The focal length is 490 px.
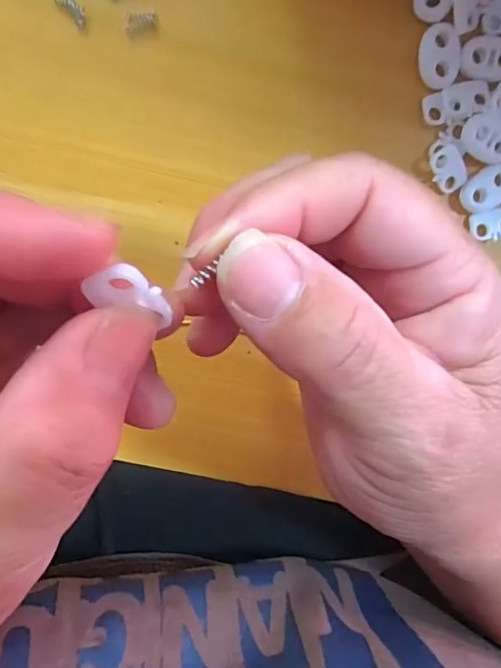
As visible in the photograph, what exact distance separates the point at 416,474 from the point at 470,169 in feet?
0.49

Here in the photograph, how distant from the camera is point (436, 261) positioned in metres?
0.11

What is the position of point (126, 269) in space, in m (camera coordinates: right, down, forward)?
(-0.023, -0.012, 0.091)

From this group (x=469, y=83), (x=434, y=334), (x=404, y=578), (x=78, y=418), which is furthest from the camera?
(x=404, y=578)

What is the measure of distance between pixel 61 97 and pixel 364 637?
22.9 cm

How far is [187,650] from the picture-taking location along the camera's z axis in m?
0.16

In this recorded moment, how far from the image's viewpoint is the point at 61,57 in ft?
0.63

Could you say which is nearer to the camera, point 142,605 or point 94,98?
point 142,605

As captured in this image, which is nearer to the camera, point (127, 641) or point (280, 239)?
point (280, 239)

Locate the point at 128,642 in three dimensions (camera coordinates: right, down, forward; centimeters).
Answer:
(-3.9, 9.8, 15.6)

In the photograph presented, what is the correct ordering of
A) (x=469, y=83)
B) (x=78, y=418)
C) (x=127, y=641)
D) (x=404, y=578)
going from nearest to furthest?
(x=78, y=418) < (x=127, y=641) < (x=469, y=83) < (x=404, y=578)

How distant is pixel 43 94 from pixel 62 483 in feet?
0.55

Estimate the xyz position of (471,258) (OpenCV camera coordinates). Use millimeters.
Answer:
(49, -17, 110)

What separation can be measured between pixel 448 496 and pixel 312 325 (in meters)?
0.05

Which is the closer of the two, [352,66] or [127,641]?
[127,641]

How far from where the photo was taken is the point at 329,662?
0.16m

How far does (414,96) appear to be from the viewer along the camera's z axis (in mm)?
195

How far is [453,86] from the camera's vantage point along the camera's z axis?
0.19 metres

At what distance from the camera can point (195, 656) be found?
16.1cm

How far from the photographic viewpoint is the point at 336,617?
0.571ft

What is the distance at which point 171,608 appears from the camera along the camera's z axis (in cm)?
16.5

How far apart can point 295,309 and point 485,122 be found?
147 millimetres
